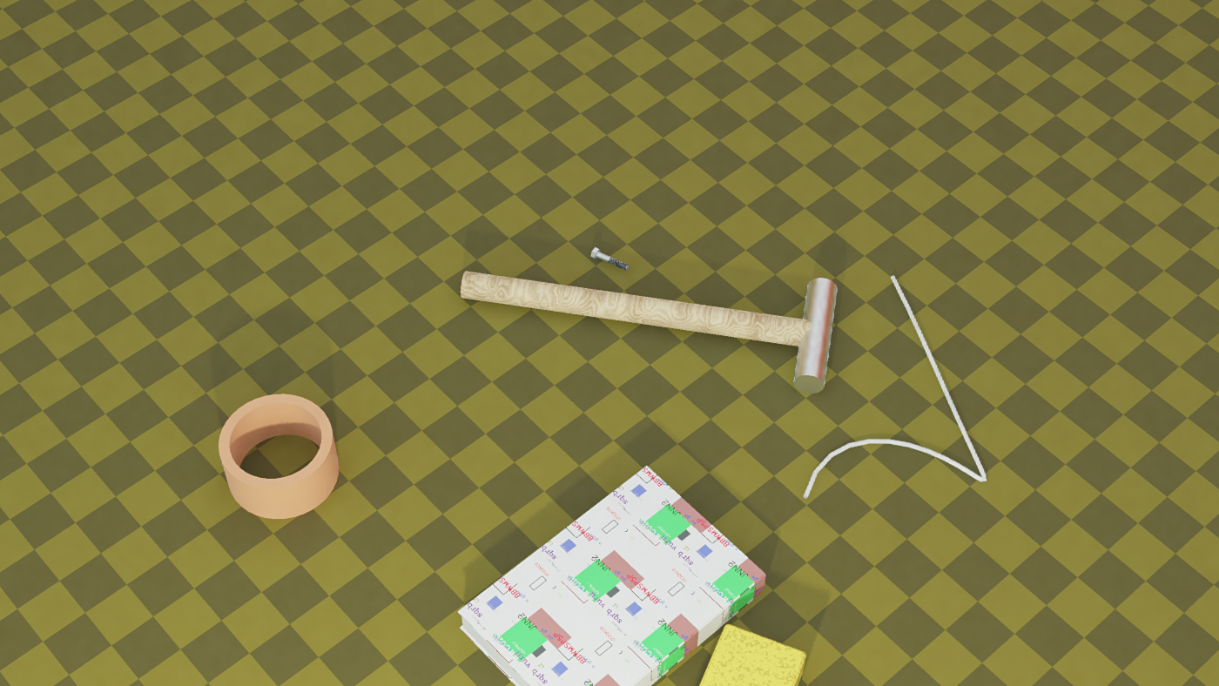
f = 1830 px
How far off is the surface at 77,527 from whoever took this picture, in m? A rough figure will do.
About 1.5 metres.
What's the depth of the bolt at 608,258 in this frame, in m? A rough figure will do.
About 1.7 metres.
Give the 3D distance separating the hammer at 681,315 and the bolt at 608,258. In m, please. A rough figure will do.
About 0.1 metres.
Work out which of the surface at 639,45 and the surface at 880,440 is closer to the camera.
The surface at 880,440.
How much distance separates the camera from the hammer at 681,315, in m? A rough figure will do.
About 1.6 metres.
Quick sanity check: the surface at 721,500 more than 0.9 metres out from the camera? Write 1 for yes and 0 for no.
1
Given the surface at 598,110 and the surface at 260,514, return the one closer to the camera.
The surface at 260,514.
What's the z-distance of the surface at 767,552 from the camera, in m? A rough figure will do.
About 1.5 metres.
